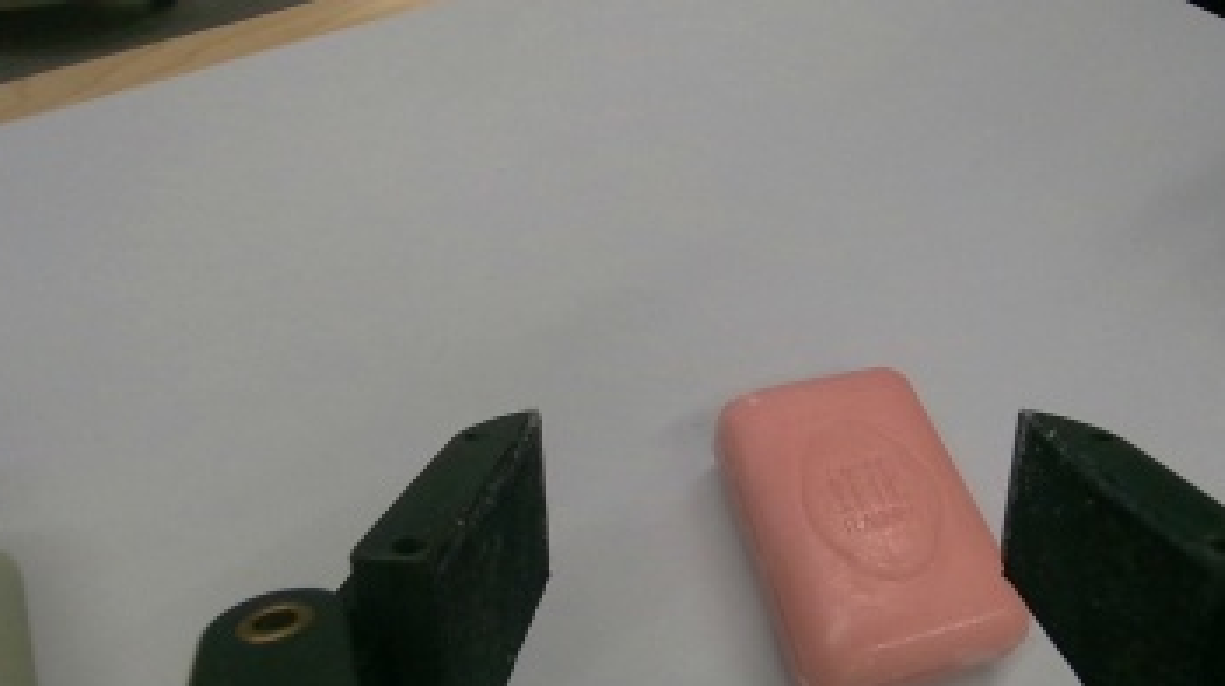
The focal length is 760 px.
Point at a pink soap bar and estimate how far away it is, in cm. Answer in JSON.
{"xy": [901, 610], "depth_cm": 16.0}
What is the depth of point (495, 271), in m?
0.250
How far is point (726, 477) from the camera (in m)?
0.191
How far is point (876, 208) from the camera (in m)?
0.278
